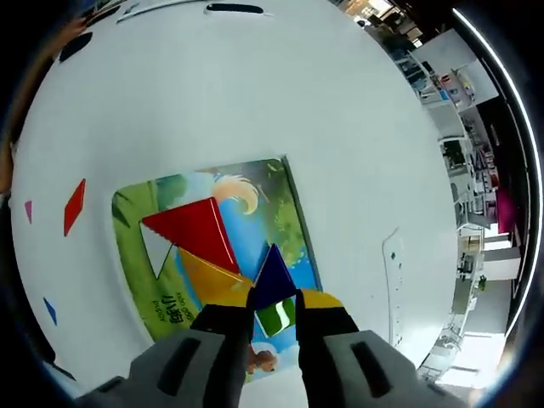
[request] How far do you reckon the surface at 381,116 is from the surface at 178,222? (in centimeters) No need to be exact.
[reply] 38
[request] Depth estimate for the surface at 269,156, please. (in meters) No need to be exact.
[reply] 0.17
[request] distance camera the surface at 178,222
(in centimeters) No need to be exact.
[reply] 12
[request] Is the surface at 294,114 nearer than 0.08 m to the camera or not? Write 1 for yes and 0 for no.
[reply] 0
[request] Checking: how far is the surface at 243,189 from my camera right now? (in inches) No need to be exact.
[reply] 5
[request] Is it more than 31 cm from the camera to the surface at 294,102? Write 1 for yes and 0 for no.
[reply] 0
